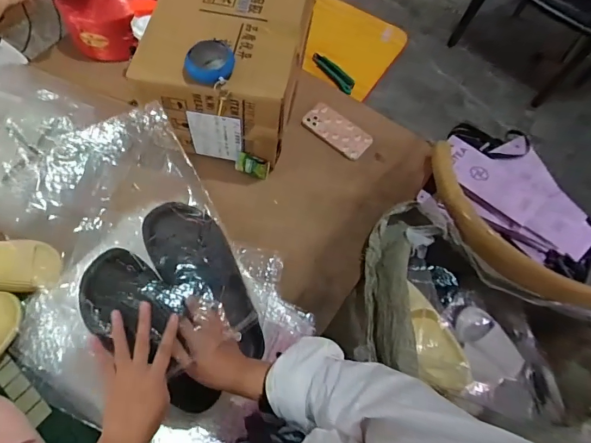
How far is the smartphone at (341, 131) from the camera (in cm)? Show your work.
Opposite edges: (309, 111), (365, 151)
Physical size parallel to the image plane ≈ 16.3 cm
Apparent size = sqrt((365 - 309)^2 + (151 - 111)^2) = 69 px
Focal length ≈ 400 px
Distance = focal length * physical size / apparent size = 400 * 16.3 / 69 = 94.5 cm
